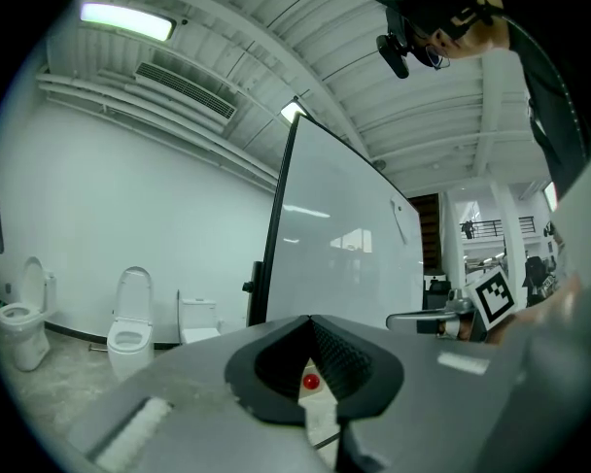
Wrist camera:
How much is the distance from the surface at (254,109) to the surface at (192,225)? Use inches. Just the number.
67.6

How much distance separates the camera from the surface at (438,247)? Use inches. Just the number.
93.0

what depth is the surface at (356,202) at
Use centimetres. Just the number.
54.2

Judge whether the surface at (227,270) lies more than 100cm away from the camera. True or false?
True.

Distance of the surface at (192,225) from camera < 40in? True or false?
False.

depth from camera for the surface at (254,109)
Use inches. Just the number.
53.9

